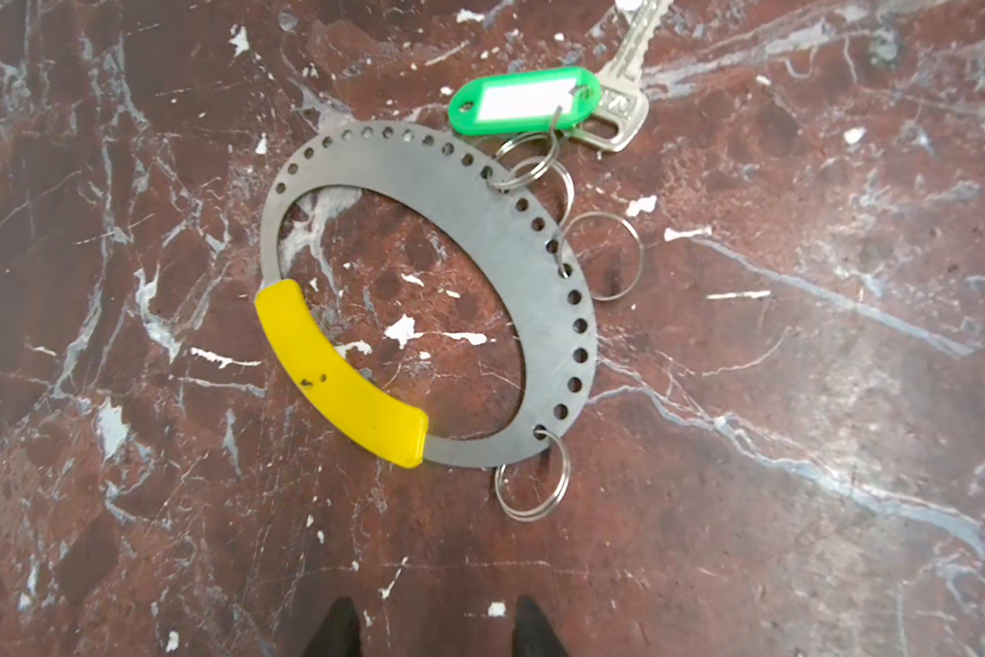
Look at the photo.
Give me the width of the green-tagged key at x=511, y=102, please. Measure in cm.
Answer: 1.8 cm
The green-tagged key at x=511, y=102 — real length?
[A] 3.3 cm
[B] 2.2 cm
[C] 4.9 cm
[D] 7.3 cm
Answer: C
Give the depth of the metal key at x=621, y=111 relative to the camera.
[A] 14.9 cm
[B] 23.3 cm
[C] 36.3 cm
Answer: A
